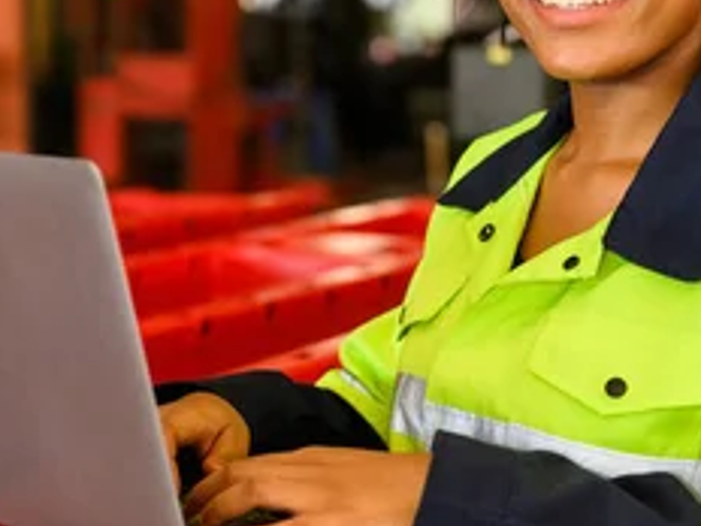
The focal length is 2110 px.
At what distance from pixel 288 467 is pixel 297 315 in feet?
5.41

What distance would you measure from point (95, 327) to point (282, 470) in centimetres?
19

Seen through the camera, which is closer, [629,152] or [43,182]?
[43,182]

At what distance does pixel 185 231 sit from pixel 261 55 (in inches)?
441

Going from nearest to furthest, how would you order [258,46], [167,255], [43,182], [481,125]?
1. [43,182]
2. [167,255]
3. [481,125]
4. [258,46]

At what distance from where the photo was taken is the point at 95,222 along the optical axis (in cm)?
145

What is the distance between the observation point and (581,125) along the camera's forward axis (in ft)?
6.19

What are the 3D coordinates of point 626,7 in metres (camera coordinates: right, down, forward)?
(0.23, -0.21, 1.71)

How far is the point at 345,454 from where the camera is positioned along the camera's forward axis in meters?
1.58

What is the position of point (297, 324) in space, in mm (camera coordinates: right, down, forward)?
(-80, 94, 3224)

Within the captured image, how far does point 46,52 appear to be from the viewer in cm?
1805

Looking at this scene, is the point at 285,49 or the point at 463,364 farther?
the point at 285,49

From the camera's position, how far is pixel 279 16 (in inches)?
617

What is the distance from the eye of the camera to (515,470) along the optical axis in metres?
1.51

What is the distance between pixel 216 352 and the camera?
299 centimetres

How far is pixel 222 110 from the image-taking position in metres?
10.3

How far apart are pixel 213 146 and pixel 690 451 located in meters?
8.81

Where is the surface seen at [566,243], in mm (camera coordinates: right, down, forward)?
(173, -16, 1690)

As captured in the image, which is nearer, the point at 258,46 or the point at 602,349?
the point at 602,349

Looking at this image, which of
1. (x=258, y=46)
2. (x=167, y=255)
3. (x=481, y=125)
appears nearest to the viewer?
(x=167, y=255)

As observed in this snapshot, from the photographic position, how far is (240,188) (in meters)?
10.6

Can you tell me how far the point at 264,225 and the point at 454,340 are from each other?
2702 mm

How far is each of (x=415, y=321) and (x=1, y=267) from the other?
432 millimetres
